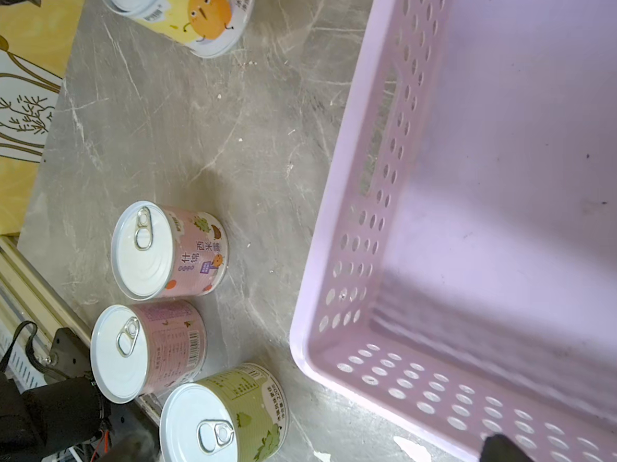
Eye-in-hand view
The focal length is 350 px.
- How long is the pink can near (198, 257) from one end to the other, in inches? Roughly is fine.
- 4 in
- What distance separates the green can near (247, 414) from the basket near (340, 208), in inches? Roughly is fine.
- 6 in
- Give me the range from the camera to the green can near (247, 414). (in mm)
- 246 mm
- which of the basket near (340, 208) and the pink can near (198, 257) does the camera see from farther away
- the pink can
